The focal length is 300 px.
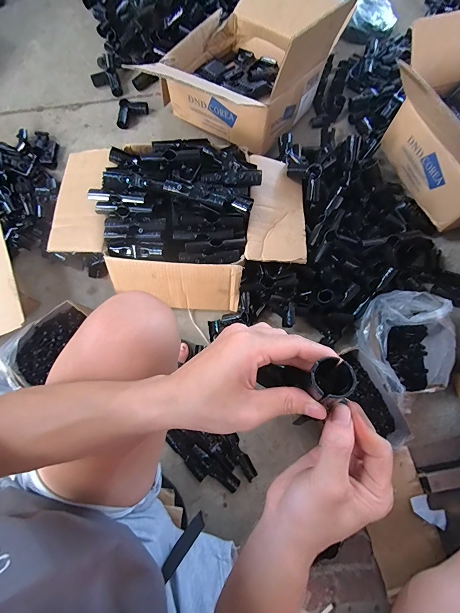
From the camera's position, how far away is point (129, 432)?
254 millimetres

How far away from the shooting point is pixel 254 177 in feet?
2.172

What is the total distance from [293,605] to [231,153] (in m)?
0.759

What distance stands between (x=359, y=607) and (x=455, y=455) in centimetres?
37.3

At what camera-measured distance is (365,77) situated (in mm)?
917

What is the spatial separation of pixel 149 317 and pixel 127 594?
0.313 m

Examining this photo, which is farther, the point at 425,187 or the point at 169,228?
the point at 425,187

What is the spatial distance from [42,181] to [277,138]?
65.1 cm

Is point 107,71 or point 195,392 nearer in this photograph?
point 195,392

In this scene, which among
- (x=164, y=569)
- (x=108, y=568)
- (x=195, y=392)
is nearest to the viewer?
(x=195, y=392)

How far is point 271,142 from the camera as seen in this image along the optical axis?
79.5 centimetres

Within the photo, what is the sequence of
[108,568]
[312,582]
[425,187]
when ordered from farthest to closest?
[425,187] → [312,582] → [108,568]

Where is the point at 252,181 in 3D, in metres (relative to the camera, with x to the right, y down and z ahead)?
(0.050, -0.277, 0.664)

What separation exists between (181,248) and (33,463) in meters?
0.464

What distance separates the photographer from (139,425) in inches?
9.72

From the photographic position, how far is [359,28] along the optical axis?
951 millimetres

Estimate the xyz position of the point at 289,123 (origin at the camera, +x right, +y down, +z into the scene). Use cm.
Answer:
(15.7, -48.6, 79.9)

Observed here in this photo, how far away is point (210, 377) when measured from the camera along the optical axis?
232mm

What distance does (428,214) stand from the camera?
0.785 meters

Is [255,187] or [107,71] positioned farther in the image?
[107,71]

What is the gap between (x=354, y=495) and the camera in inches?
9.29

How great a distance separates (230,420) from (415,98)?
767mm

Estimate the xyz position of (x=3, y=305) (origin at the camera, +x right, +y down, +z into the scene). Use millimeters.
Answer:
(-496, -3, 655)
